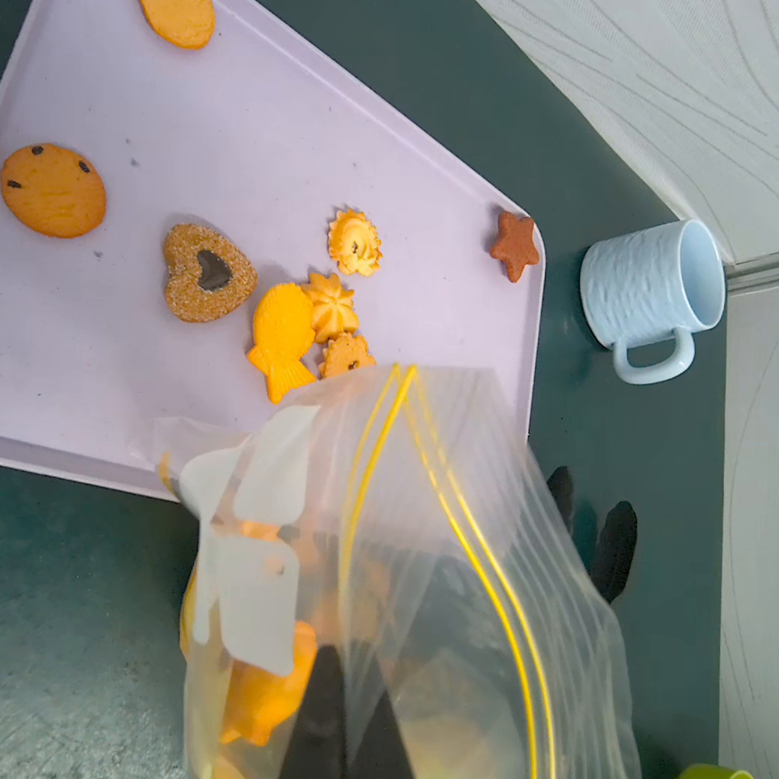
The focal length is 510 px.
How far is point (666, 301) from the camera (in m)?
0.424
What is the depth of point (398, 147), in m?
0.361
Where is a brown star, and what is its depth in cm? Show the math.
Pixel: (515, 250)
Edges: (508, 278), (524, 216)
Apparent size = √((524 − 508)² + (278 − 216)²) = 64 px
Real size ≈ 4.8 cm
Depth = focal length × real size ÷ apparent size = 510 × 4.8 ÷ 64 = 38.2 cm
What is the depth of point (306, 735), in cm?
7.3
